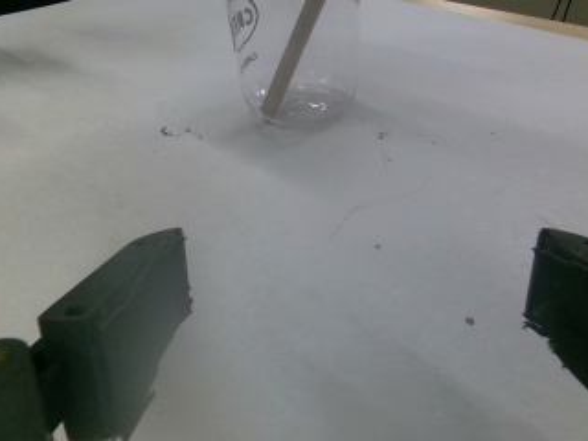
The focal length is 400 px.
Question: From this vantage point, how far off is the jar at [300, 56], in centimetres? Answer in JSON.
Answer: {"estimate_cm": 21.8}

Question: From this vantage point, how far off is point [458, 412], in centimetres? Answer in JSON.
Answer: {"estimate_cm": 12.0}

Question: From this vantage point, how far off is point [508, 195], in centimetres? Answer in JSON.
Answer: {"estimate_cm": 19.1}

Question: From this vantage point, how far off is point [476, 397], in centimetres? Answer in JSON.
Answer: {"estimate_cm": 12.3}

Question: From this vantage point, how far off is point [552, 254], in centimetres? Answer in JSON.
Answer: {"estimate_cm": 8.1}

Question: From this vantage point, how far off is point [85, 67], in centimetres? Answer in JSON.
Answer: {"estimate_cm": 34.1}

